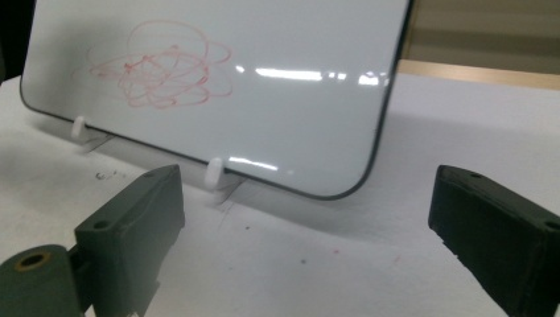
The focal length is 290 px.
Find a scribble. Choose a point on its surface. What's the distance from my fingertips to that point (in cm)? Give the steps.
Where the fingertips would meet: at (302, 174), depth ≈ 11.2 cm
Scribble: at (163, 73), depth ≈ 24.1 cm
Forward = object depth - fingertip depth = 24.1 - 11.2 = 12.9 cm
Right of the fingertips ≈ -10.7 cm
Down from the fingertips ≈ -7.8 cm
Straight-line distance = √(forward² + right² + down²) = √(12.9² + (-10.7)² + (-7.8)²) = 18.5 cm
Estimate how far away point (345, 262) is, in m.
0.178
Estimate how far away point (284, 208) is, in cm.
21.5
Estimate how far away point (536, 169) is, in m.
0.225
